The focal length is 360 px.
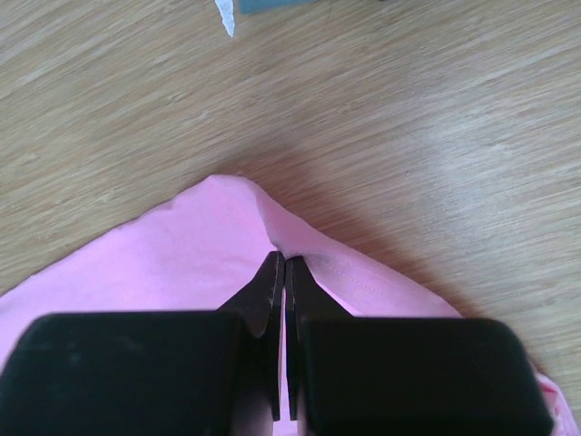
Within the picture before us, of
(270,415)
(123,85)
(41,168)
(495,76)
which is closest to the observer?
(270,415)

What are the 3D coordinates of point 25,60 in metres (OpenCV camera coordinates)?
(-0.172, -0.102, 0.228)

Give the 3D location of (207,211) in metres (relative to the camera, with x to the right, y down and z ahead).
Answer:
(-0.056, -0.004, 0.238)

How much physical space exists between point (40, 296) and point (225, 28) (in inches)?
9.92

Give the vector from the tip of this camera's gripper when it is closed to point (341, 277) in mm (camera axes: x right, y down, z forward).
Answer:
(34, 19, 71)

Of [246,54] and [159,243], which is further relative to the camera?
[159,243]

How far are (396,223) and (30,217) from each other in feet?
0.87

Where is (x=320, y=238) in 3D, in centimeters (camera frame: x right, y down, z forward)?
(1.8, 1.3, 22.5)

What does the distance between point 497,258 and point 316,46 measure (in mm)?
167

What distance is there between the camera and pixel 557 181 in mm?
199

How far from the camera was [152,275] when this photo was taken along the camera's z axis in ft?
0.86

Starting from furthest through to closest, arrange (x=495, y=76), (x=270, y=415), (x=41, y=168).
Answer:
(x=41, y=168) > (x=495, y=76) > (x=270, y=415)

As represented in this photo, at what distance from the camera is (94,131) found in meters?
0.23

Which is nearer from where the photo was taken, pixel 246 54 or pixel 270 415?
pixel 270 415

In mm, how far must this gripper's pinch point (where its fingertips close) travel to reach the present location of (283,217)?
74

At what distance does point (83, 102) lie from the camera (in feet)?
0.76

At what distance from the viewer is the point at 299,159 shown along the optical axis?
0.718ft

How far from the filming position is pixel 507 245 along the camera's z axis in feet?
0.70

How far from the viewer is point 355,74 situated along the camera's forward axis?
0.20 meters

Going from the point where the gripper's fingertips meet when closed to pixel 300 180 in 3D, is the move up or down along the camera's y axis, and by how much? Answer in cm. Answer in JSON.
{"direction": "up", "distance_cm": 4.1}

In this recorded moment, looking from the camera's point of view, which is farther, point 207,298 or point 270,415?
point 207,298

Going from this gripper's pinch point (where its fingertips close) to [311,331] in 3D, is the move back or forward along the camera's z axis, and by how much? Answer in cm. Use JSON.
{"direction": "back", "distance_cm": 11.5}

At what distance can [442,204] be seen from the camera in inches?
8.40

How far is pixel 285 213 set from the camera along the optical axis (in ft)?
0.74

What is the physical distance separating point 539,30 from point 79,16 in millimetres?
259

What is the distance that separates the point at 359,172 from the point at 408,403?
0.19m

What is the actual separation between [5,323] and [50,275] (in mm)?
74
